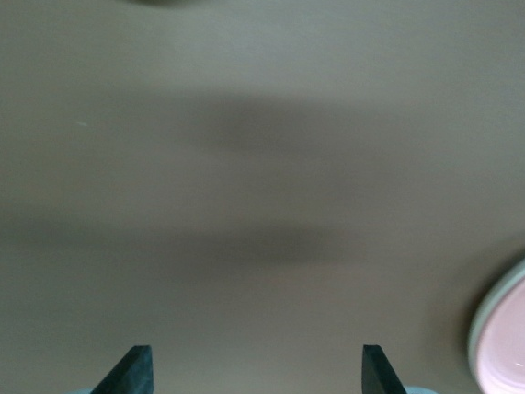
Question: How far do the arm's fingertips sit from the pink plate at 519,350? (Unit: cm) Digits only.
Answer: 30.4

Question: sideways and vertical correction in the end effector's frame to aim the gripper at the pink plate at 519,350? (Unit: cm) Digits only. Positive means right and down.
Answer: [24.0, 7.9]

